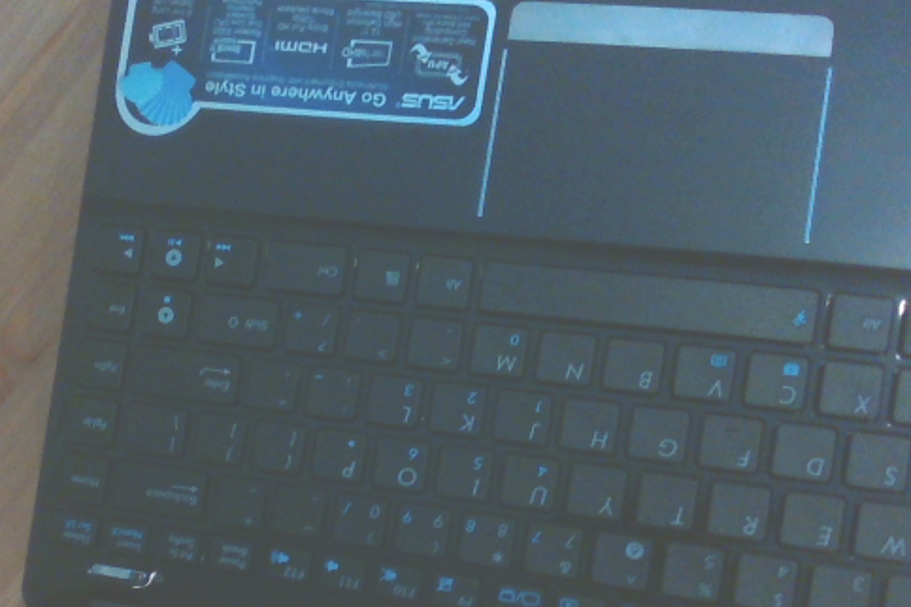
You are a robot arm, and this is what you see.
The Euclidean distance from the touchpad located at [657, 147] to the blue sticker located at [297, 61] measures 11 cm.
The black keys located at [506, 477] is at a depth of 33 cm.
